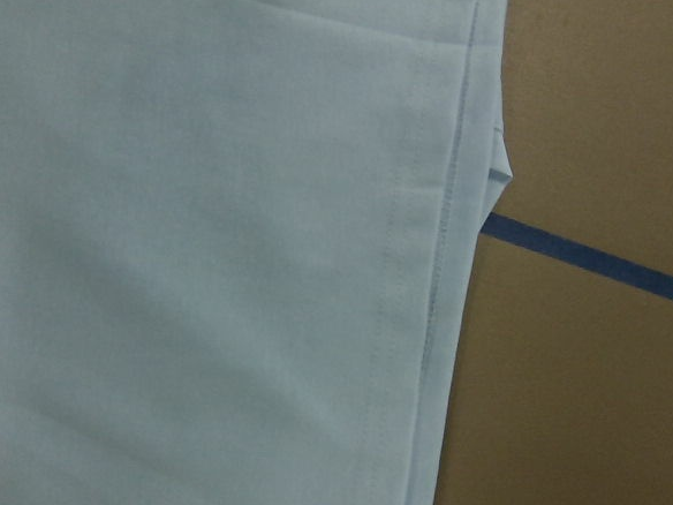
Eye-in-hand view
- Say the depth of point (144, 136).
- 20.1 centimetres.
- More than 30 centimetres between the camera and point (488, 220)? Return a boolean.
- False
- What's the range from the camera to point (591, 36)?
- 23.9 centimetres.
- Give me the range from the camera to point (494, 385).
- 21.5 centimetres.
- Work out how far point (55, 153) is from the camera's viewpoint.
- 19.4 centimetres.
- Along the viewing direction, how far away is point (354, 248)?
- 20.9 centimetres.
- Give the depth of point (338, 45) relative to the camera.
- 21.7 centimetres.
